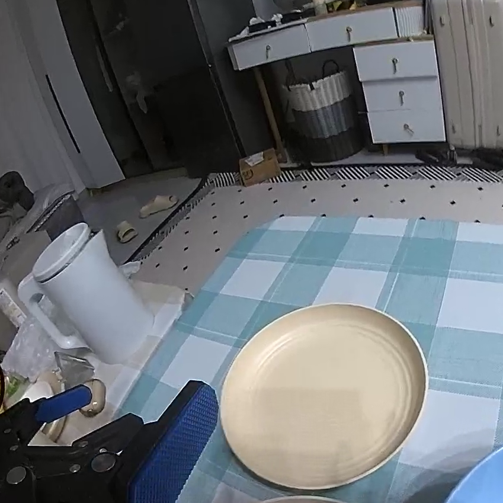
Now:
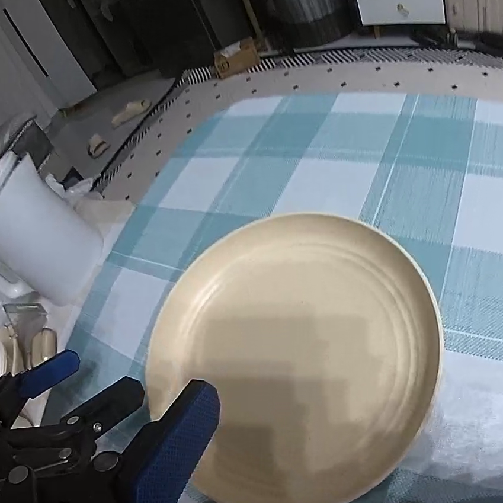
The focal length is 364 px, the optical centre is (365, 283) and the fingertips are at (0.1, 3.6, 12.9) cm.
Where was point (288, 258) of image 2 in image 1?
[325, 333]
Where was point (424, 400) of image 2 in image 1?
[411, 420]
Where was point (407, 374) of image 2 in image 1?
[403, 403]
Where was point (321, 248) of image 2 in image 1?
[348, 327]
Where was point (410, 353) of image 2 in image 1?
[404, 391]
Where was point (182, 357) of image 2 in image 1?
[245, 398]
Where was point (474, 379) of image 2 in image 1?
[447, 407]
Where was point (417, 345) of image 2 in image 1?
[410, 385]
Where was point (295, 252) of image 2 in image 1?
[329, 329]
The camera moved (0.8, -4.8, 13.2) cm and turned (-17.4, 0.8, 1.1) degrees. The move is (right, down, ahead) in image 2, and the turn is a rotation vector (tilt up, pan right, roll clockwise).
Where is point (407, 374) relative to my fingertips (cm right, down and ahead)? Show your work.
In image 1: (403, 403)
Lens distortion: small
With the camera's turn undone = (403, 403) rotated by (17.4, -0.8, -1.1) degrees = (397, 288)
Disparity in y = 288 - 374 = -86 px
Pixels from centre = 288 - 283 = 5 px
Depth = (focal length * move down - pixels from centre * move ahead) / disparity = (364 * (-4.8) - 5 * 13.2) / (-86) = (-1747.2 - 66) / (-86) = -1813.2 / (-86) = 21.1 cm
Right of the camera ≈ 2.5 cm
Down from the camera ≈ 5.5 cm
From the fingertips = (right, down, depth) - fingertips = (2.5, 5.5, 21.1) - (0.1, 3.6, 12.9) = (2.4, 1.9, 8.2) cm
If I closed now, would that point be between the fingertips? no
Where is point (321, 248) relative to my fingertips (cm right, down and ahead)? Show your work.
In image 1: (348, 327)
Lens distortion: small
With the camera's turn undone = (348, 327) rotated by (17.4, -0.8, -1.1) degrees = (342, 216)
Disparity in y = 216 - 248 = -32 px
Pixels from centre = 216 - 283 = -67 px
Depth = (focal length * move down - pixels from centre * move ahead) / disparity = (364 * (-4.8) - (-67) * 13.2) / (-32) = (-1747.2 - (-884.4)) / (-32) = -862.8 / (-32) = 27.0 cm
Right of the camera = (x - centre x) * depth / focal length = (321 - 365) * 27.0 / 364 = -3.3 cm
Down from the camera = (y - centre y) * depth / focal length = (248 - 283) * 27.0 / 364 = -2.6 cm
From the fingertips = (right, down, depth) - fingertips = (-3.3, -2.6, 27.0) - (0.1, 3.6, 12.9) = (-3.4, -6.2, 14.1) cm
If I closed now, would that point be between the fingertips? no
